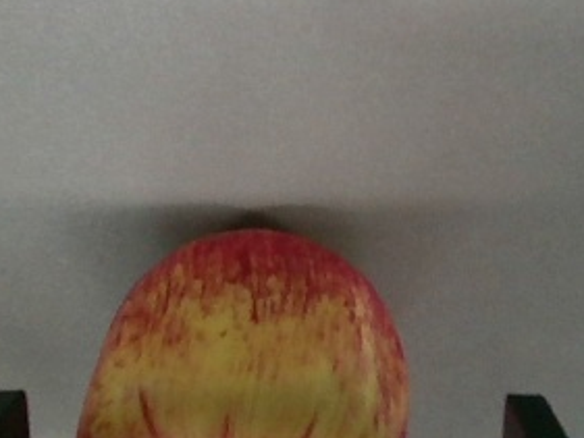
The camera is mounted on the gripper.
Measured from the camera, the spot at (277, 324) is 6 inches away.
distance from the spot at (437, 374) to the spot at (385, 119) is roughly 3 inches
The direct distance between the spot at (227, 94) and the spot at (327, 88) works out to 1 inch.
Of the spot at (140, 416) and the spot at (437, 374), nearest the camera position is the spot at (140, 416).
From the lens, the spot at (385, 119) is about 7 inches away.
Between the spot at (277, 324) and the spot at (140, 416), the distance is 1 inch.
